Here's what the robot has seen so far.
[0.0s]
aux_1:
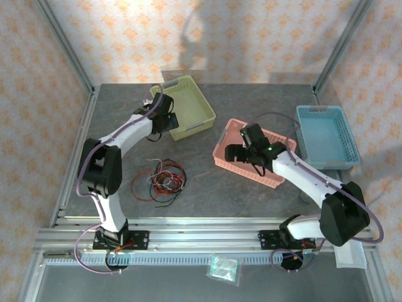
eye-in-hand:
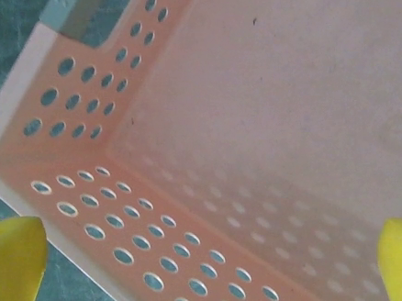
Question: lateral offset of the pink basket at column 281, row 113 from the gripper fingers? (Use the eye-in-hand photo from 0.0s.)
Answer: right 38 mm

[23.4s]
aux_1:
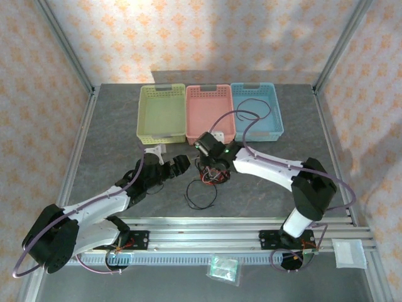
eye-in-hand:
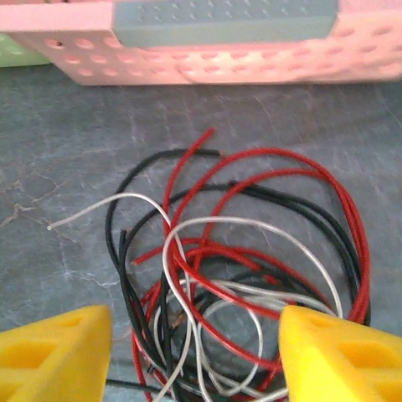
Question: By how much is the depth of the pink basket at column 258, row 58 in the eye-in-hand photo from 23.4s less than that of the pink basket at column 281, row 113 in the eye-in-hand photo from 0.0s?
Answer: 38 mm

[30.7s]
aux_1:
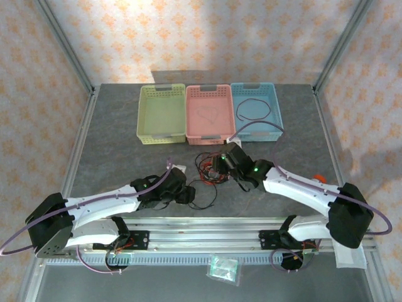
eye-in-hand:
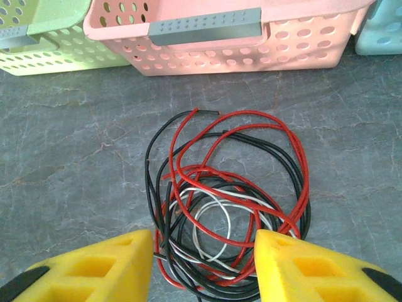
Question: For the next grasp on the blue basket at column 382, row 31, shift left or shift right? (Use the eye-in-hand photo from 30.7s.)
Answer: right

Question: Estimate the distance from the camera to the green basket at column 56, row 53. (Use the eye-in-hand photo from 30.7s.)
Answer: 264 mm

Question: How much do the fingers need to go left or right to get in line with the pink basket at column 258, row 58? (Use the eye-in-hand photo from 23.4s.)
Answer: right 30 mm

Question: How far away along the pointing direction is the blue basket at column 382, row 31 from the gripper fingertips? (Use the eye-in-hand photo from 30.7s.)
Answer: 123 mm

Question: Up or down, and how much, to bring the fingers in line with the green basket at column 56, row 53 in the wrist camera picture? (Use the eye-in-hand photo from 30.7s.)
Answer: up 50 mm

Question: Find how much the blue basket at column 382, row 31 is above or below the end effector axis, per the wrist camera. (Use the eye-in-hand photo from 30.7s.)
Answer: up 72 mm

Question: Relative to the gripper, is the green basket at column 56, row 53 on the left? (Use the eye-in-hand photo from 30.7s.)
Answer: yes

